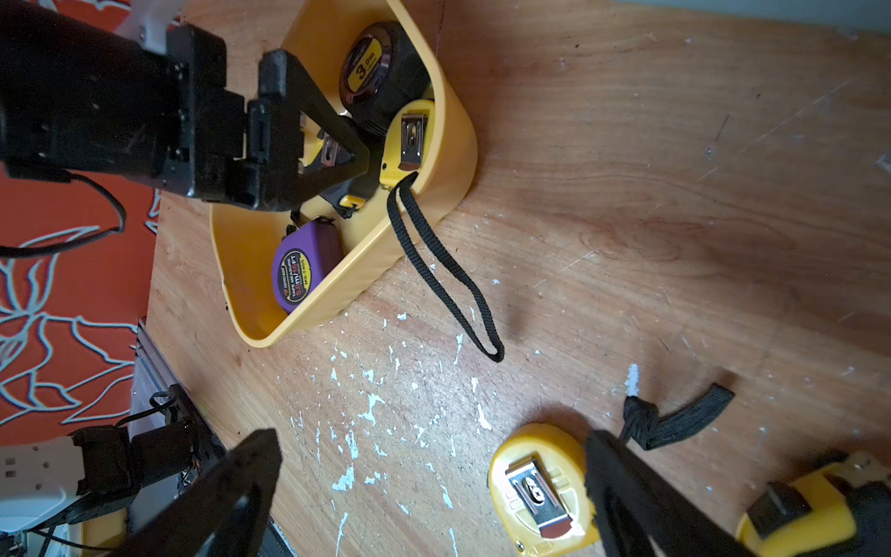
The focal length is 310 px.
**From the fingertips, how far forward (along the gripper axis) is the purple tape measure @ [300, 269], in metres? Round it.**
0.17 metres

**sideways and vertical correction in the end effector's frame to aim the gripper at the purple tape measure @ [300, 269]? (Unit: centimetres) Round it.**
left: 12 centimetres, down: 3 centimetres

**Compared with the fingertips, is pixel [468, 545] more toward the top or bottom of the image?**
bottom

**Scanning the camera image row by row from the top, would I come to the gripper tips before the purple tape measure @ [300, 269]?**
no

